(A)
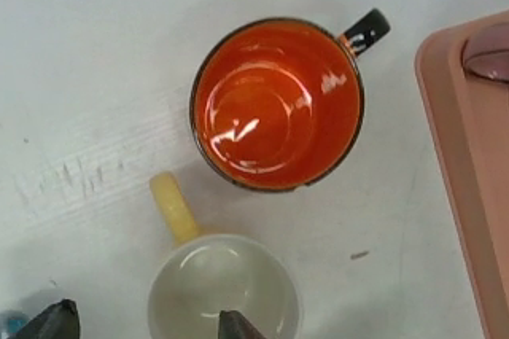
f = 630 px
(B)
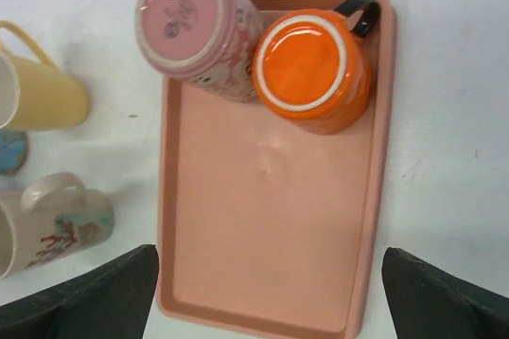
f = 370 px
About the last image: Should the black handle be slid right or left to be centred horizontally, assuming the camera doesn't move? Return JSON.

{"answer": "left"}

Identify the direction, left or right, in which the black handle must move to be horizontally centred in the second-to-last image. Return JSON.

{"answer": "left"}

